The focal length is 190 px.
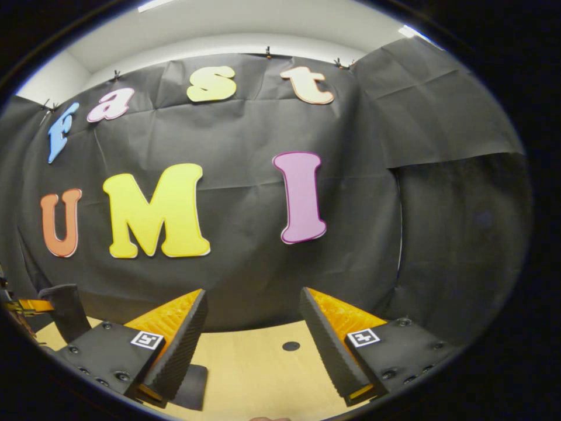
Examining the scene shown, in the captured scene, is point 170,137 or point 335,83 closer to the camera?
point 170,137

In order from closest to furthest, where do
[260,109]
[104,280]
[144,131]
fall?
1. [104,280]
2. [144,131]
3. [260,109]

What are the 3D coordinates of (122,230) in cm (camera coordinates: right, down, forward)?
(-52.1, 7.5, 45.4)

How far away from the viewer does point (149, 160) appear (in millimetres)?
513

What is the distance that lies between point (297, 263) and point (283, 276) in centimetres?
7.6

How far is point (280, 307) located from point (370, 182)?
69.1cm

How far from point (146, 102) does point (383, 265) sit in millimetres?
1360

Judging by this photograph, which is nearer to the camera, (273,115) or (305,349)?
(305,349)

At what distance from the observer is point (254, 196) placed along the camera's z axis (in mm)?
604

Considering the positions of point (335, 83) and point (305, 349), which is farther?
point (335, 83)

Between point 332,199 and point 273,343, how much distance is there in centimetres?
61.3

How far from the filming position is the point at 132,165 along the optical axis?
0.49 m

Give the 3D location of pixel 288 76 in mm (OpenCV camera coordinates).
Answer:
(79, -770, 719)

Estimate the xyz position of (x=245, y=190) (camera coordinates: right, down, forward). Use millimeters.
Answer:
(-114, -73, 598)

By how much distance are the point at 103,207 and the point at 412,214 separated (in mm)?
1280

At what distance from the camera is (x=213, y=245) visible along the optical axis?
0.56 meters

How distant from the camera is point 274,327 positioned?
0.59 meters

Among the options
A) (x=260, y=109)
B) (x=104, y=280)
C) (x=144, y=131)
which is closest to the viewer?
(x=104, y=280)

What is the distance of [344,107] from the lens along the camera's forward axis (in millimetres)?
734

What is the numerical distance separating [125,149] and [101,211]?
279 millimetres

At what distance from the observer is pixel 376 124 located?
779 millimetres

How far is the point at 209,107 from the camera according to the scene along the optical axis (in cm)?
60.5

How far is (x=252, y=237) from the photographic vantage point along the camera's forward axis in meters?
0.59
